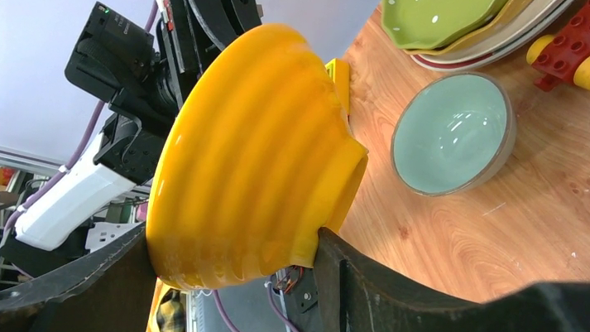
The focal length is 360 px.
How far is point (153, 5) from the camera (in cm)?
53.4
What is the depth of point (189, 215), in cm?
11.6
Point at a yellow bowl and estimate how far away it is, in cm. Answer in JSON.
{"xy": [262, 166], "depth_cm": 11.8}
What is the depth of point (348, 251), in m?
0.108
